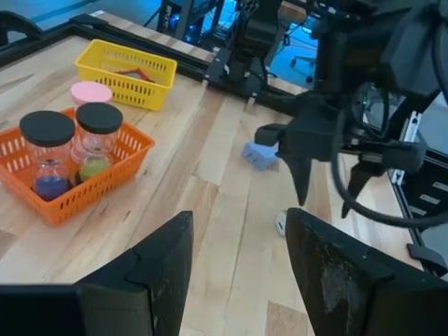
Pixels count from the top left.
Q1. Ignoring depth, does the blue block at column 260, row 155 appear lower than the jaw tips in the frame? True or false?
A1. false

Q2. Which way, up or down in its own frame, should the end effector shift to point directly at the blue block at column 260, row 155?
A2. down

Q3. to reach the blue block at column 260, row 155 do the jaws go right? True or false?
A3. true

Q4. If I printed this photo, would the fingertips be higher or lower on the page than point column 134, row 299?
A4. higher

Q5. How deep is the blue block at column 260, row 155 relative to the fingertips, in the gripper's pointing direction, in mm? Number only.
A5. 365

